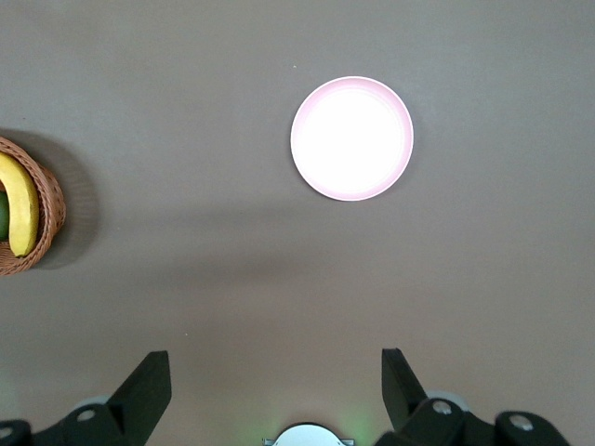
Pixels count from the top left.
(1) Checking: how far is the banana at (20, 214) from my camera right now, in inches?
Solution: 23.6 in
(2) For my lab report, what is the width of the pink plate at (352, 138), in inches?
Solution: 7.8 in
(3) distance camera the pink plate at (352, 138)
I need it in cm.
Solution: 59.1 cm
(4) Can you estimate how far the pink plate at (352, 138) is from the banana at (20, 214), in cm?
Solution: 56.9 cm
